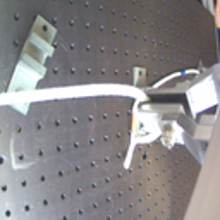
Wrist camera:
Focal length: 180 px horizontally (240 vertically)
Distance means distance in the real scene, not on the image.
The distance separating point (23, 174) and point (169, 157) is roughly 29 centimetres.
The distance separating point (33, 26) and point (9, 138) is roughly 10 centimetres.
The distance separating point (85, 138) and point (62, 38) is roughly 11 centimetres.
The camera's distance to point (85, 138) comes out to 25 centimetres.
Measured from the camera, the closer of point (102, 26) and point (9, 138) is point (9, 138).
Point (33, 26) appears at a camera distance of 20 centimetres.
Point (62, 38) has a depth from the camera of 22 centimetres.
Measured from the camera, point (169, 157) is 37 centimetres away.
